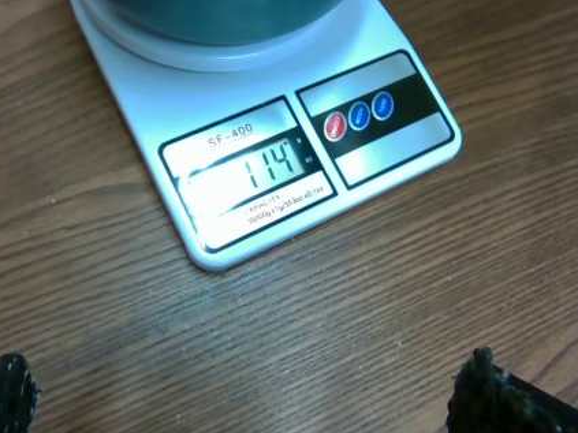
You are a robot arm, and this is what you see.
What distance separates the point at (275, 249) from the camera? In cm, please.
21.4 centimetres
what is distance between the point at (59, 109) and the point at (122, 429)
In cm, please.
15.7 centimetres
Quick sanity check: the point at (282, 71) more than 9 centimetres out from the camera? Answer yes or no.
yes
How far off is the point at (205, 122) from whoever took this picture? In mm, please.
207 millimetres
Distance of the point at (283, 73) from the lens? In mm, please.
221 millimetres
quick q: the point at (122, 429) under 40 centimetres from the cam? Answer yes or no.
yes
